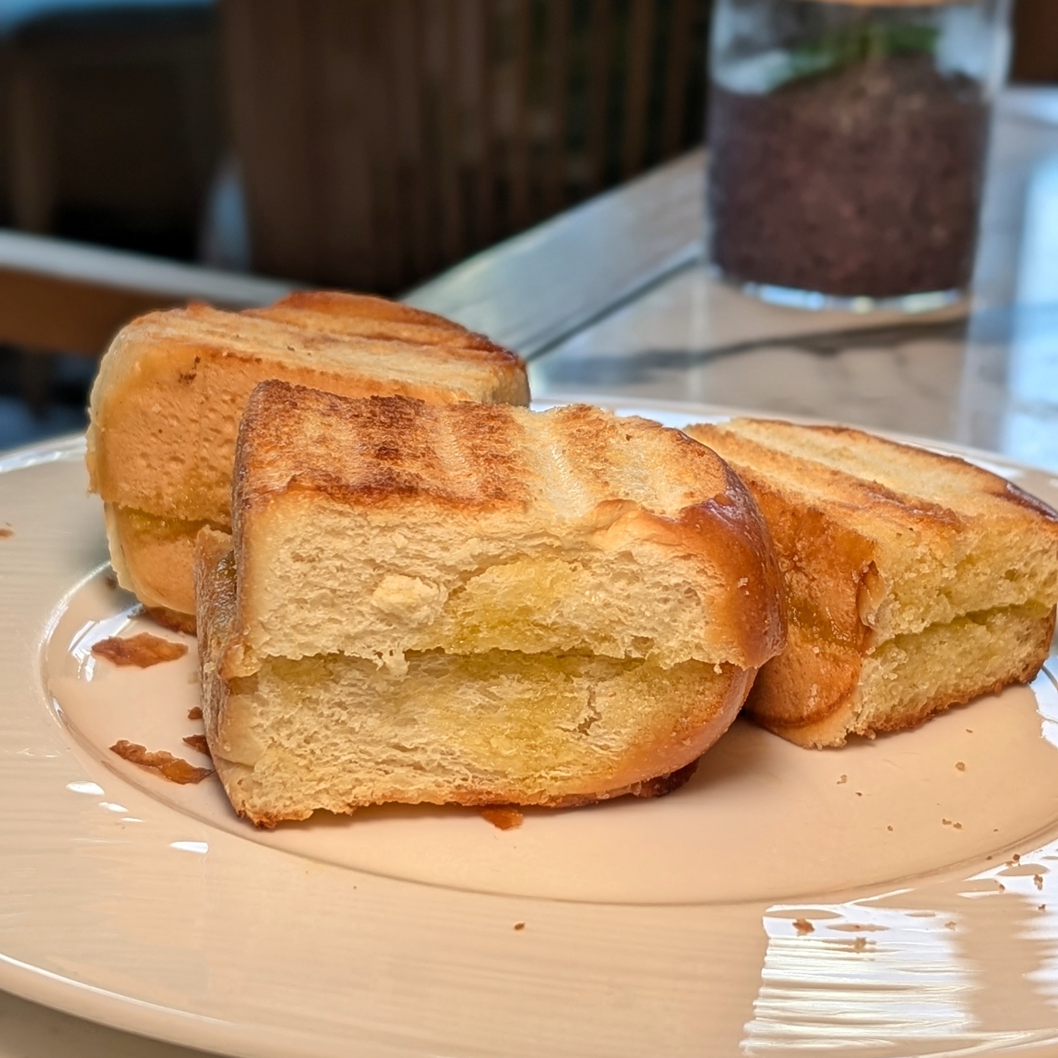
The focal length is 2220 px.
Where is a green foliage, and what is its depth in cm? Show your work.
Location: (859, 46)
Edges: (790, 62), (937, 30)
Apparent size = sqrt((937 - 790)^2 + (62 - 30)^2) = 150 px
Actual size: about 5.0 cm
Distance from the camera = focal length * actual size / apparent size = 2220 * 5.0 / 150 = 74.0 cm
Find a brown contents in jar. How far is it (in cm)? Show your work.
Location: (851, 179)
Edges: (711, 202), (982, 156)
Apparent size = sqrt((982 - 711)^2 + (202 - 156)^2) = 275 px
Actual size: about 9.1 cm
Distance from the camera = focal length * actual size / apparent size = 2220 * 9.1 / 275 = 73.5 cm
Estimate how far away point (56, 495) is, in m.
0.56
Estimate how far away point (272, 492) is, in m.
0.45
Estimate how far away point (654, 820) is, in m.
0.46
